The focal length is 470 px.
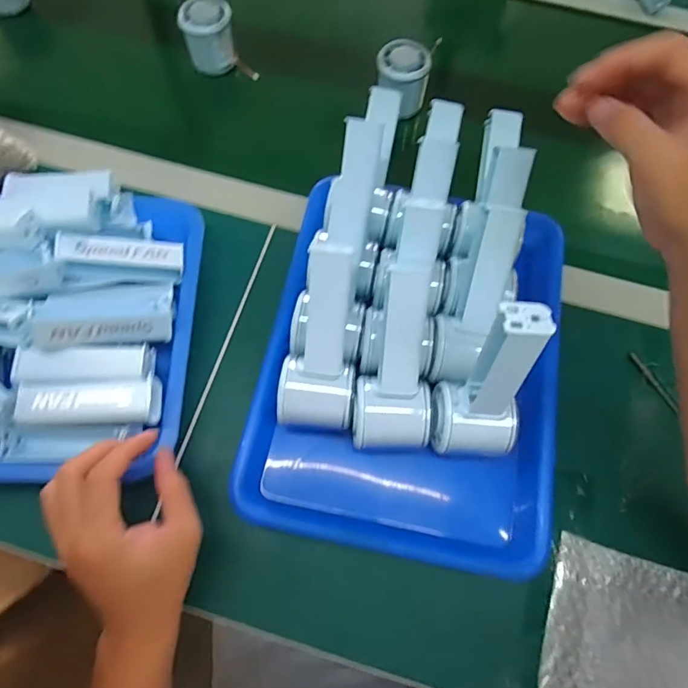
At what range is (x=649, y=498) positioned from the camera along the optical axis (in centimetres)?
40.1

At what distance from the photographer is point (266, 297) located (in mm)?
492

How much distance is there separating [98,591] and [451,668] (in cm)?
30.0

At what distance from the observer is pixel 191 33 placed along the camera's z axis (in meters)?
0.525

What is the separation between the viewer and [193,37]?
53.1 cm

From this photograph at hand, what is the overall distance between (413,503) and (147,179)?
0.430 metres

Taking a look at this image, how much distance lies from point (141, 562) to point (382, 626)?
238 mm

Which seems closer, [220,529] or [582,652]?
[582,652]

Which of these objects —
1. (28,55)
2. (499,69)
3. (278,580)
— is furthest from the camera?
(499,69)

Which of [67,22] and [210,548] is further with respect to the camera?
[67,22]

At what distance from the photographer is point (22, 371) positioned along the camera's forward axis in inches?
14.63

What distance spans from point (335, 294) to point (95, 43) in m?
0.656

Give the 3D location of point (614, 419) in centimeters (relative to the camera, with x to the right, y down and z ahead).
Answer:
(24.6, 6.8, 43.1)

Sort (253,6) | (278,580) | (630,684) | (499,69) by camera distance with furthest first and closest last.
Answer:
(499,69) > (253,6) > (278,580) > (630,684)

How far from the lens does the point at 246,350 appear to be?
1.568 feet

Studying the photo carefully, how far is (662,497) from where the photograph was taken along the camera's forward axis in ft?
1.322

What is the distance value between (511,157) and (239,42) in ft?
1.287

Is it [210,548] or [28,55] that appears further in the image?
[28,55]

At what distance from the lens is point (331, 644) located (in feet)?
1.392

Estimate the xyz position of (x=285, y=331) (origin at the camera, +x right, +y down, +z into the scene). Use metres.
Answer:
(-0.050, -0.011, 0.407)

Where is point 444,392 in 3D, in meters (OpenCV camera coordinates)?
(0.079, 0.038, 0.374)

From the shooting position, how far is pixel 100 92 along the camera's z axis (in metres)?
0.738

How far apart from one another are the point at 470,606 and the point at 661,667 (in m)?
0.142
